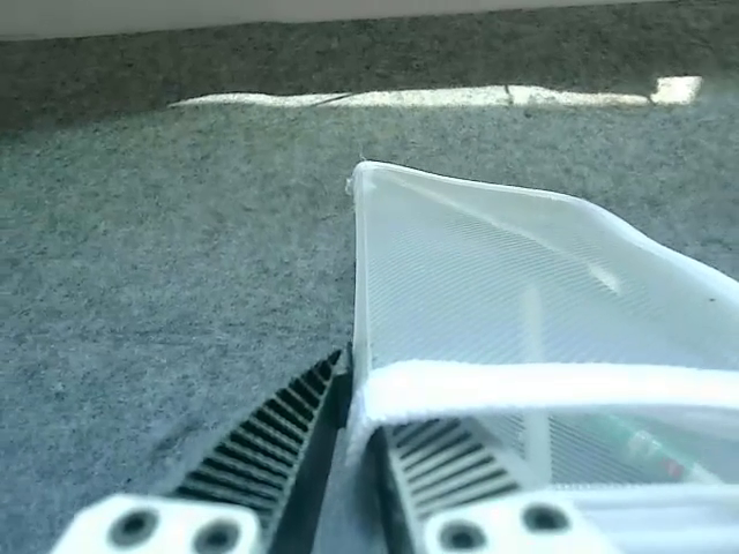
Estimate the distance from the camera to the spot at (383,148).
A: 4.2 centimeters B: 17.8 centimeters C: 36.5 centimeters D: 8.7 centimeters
C
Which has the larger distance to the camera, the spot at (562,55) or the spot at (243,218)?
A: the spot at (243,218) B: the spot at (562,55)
B
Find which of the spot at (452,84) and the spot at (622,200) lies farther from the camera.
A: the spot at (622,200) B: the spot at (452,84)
B
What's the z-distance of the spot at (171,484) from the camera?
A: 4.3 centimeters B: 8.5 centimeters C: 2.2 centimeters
B
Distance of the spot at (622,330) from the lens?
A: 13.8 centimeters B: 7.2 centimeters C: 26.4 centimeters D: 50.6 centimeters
C
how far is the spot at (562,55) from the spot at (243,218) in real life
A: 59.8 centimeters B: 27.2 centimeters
B
